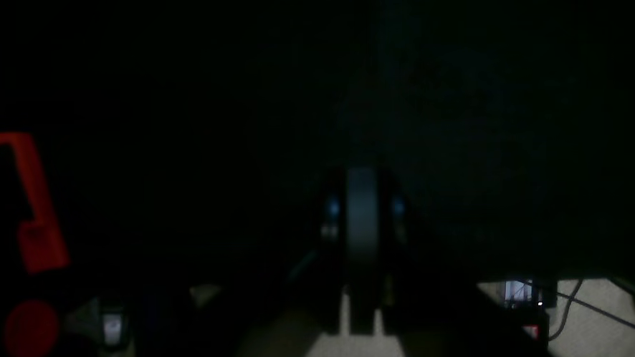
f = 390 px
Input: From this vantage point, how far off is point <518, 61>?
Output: 13.8 centimeters
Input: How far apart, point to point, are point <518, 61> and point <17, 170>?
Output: 19.1 centimeters
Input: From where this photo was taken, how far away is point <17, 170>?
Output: 16.0 centimeters
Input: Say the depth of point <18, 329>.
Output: 14.1 centimeters
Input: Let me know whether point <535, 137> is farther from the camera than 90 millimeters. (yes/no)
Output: yes
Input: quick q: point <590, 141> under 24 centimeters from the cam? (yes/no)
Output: yes
